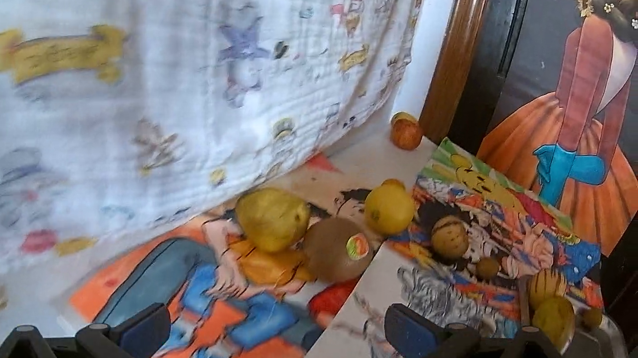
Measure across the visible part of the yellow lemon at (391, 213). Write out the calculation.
Physical span: about 5.4 cm
Edges: (373, 189), (404, 230)
Span in the image = sqrt((404 - 373)^2 + (230 - 189)^2) = 51 px
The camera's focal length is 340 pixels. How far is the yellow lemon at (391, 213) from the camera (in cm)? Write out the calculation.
Depth = focal length * physical span / span in the image = 340 * 5.4 / 51 = 36.0 cm
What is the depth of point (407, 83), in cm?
66.5
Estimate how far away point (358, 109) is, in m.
0.448
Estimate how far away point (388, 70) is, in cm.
44.7
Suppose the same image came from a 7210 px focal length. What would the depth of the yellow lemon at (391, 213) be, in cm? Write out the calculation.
Depth = focal length * physical span / span in the image = 7210 * 5.4 / 51 = 763.4 cm
